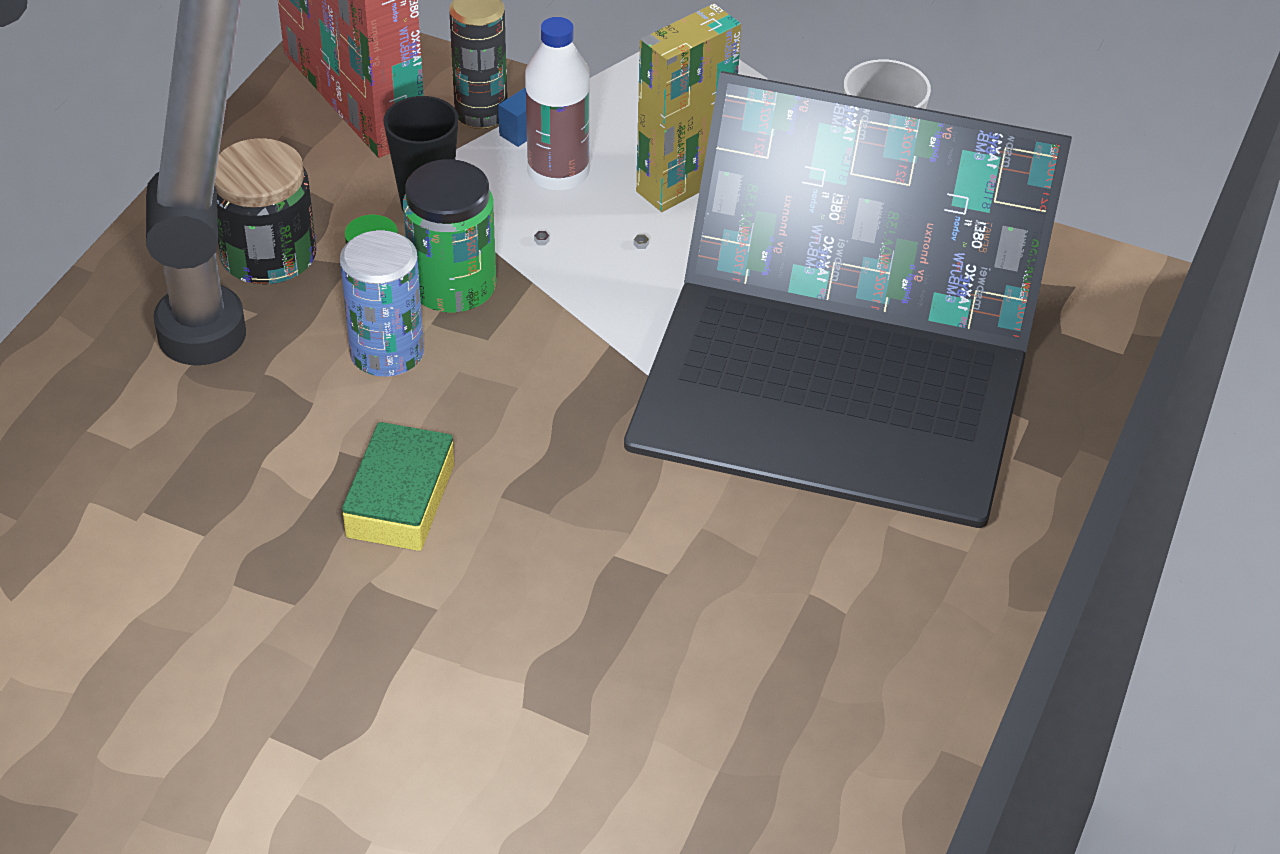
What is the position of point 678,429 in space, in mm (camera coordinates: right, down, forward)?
(33, 2, 1924)

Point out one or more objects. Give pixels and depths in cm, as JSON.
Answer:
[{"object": "sponge", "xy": [398, 486], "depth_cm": 183.9}, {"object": "jar", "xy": [451, 234], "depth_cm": 195.8}]

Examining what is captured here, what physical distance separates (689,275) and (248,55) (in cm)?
187.8

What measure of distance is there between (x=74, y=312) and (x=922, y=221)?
2.533 ft

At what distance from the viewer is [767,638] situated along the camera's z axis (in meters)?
1.786

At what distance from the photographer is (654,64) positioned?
79.58 inches

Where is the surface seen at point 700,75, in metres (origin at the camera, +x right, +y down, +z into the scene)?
(0.056, -0.323, 2.046)

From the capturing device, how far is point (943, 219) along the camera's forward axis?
1.988 metres

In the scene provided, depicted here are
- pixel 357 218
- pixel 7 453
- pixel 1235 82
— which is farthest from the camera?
pixel 1235 82

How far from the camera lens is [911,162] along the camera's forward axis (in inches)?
78.09

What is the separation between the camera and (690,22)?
2.039 metres

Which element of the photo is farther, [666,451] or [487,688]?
[666,451]

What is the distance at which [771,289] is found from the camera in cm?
203.6

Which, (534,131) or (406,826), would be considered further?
(534,131)

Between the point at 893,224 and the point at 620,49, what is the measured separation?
1833 mm

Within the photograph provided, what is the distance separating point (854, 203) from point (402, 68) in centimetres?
45.9

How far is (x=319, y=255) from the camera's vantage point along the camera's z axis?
2085mm

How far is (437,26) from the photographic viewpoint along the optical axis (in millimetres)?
3789
